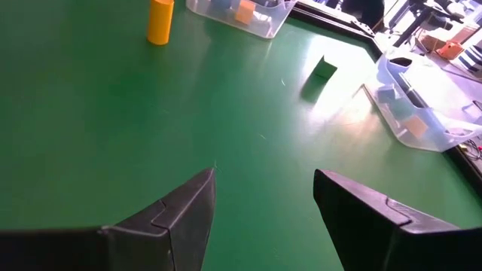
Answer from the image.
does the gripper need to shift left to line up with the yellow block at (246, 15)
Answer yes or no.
Yes

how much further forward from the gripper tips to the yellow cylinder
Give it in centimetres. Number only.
26.7

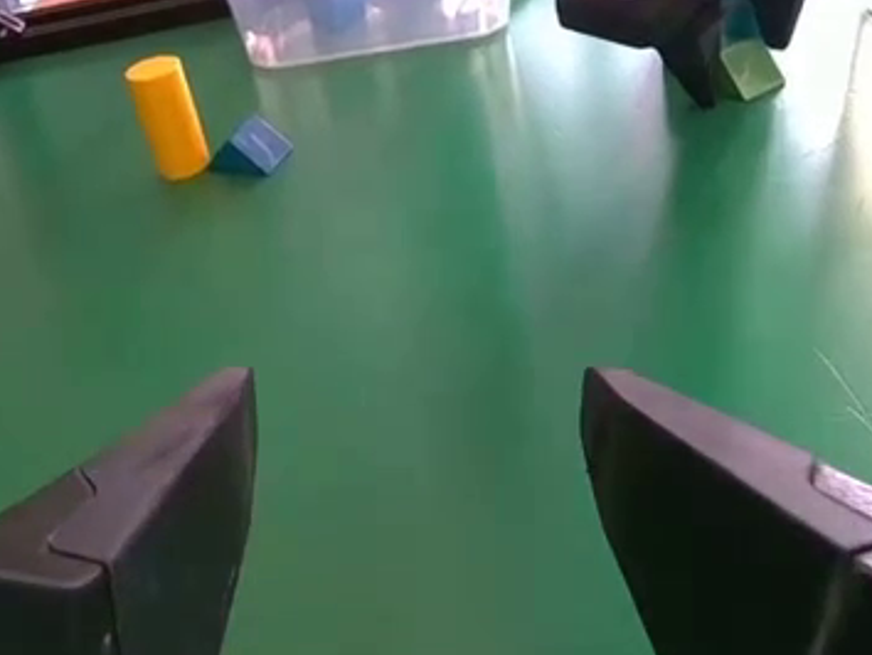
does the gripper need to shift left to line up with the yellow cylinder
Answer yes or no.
Yes

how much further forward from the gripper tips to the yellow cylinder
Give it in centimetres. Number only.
33.0

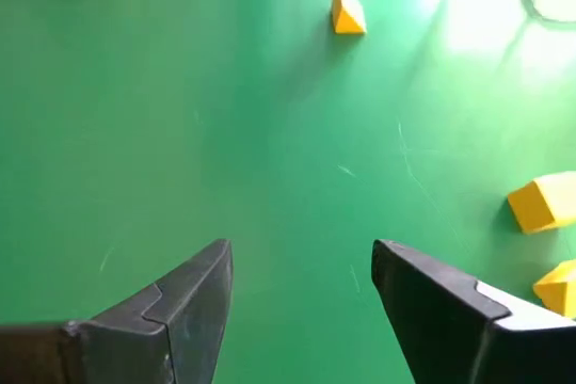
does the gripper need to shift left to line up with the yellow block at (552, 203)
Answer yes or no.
No

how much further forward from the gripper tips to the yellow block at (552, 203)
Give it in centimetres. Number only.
11.2

